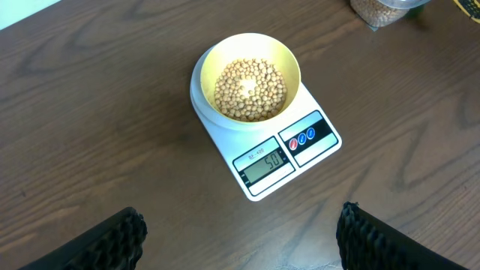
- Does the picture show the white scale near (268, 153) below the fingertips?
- No.
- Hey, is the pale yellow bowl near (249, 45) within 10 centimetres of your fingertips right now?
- No
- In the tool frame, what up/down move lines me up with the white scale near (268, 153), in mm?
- The gripper should go 92 millimetres down.
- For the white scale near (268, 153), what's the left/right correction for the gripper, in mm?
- Close to 36 millimetres to the right.
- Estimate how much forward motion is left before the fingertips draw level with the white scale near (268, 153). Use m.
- 0.212 metres forward.
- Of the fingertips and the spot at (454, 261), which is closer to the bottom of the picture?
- The spot at (454, 261) is closer to the bottom edge than the fingertips.
